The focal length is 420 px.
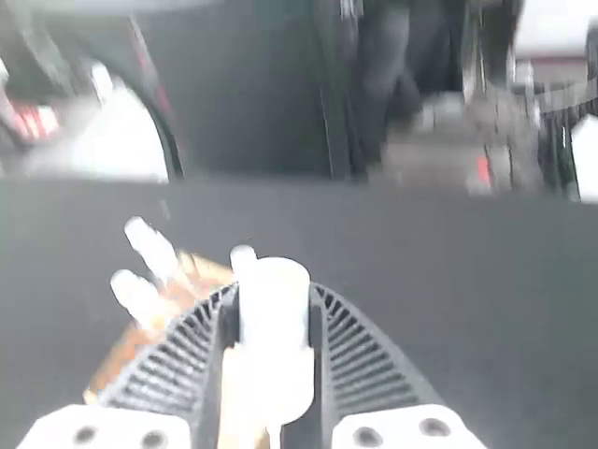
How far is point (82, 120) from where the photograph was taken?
6.426 ft

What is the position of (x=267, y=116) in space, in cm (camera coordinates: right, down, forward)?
(-4.2, -16.6, 68.3)

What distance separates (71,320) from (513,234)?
468 mm

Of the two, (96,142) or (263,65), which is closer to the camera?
(263,65)

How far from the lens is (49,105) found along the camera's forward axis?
6.588ft

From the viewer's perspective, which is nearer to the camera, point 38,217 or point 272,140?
point 38,217

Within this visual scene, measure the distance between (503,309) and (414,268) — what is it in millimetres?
83

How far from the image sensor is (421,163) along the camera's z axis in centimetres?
135.3

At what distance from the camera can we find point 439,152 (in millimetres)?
1364

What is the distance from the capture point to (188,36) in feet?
1.935

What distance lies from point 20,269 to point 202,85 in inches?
13.88

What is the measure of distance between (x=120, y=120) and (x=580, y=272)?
1.892 m

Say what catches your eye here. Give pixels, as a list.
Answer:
- box [192,272]

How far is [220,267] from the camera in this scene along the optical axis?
0.460 metres

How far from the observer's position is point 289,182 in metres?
0.508

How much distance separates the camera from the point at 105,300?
469 mm

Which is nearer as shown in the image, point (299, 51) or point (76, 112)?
point (299, 51)

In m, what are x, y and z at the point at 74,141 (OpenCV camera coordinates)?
(-0.966, -0.342, 1.874)
